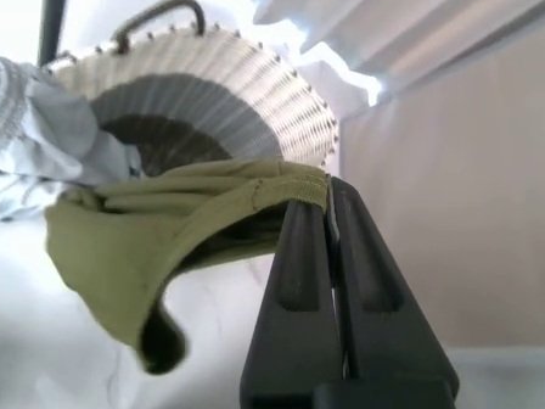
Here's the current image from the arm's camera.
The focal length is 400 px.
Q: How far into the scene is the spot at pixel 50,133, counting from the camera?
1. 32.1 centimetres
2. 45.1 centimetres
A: 2. 45.1 centimetres
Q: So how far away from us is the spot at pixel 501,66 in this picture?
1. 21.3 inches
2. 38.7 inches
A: 2. 38.7 inches
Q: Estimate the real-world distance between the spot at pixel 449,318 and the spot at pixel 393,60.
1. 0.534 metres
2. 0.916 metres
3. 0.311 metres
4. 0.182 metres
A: 2. 0.916 metres
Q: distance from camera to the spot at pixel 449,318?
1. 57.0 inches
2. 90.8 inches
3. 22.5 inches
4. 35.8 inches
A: 4. 35.8 inches
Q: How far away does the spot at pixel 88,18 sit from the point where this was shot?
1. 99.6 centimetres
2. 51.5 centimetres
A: 1. 99.6 centimetres
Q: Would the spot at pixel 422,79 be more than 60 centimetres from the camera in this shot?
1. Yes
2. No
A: 1. Yes
